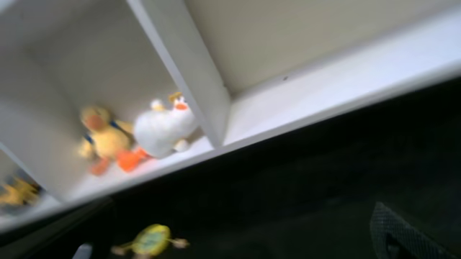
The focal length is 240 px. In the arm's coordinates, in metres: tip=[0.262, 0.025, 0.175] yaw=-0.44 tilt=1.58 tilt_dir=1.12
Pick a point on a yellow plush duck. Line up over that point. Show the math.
Yellow plush duck: at (106, 141)
Spot straight below the gripper: below the picture
Offset right in the picture: about -0.290 m
Offset up in the picture: about 0.321 m
Picture right, in the arm's axes = (cos(yaw), sin(yaw)) = (cos(-0.44), sin(-0.44)) = (0.905, -0.426)
Picture up, in the arm's axes = (-sin(yaw), cos(yaw)) = (0.426, 0.905)
Move = offset right * picture right + offset up * picture up = -0.290 * (0.905, -0.426) + 0.321 * (0.426, 0.905) = (-0.126, 0.414) m
New position = tip + move = (0.262, 0.025) + (-0.126, 0.414) = (0.136, 0.439) m
Distance to move = sqrt((-0.126)^2 + 0.414^2) = 0.433 m
Lined up before moving (within 0.02 m)? 0.433 >= 0.02, so no
